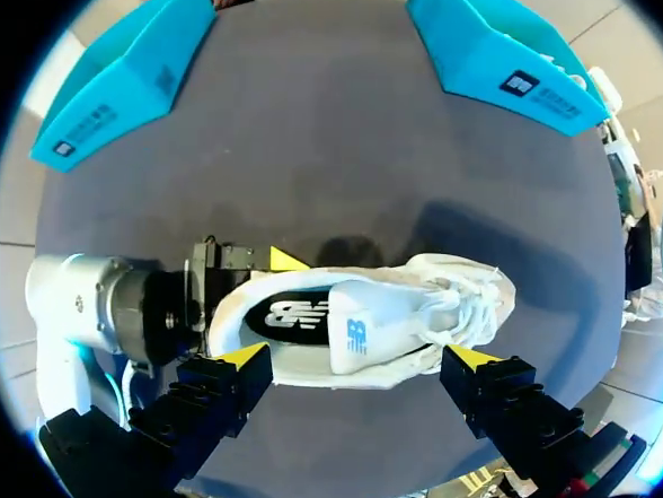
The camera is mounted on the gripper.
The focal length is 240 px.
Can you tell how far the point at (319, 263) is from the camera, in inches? 9.6 in
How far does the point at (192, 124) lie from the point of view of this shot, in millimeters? 251 mm
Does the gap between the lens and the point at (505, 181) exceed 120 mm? Yes
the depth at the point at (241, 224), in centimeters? 24.4 cm
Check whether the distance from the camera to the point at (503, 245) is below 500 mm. Yes
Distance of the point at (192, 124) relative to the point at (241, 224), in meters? 0.172 m
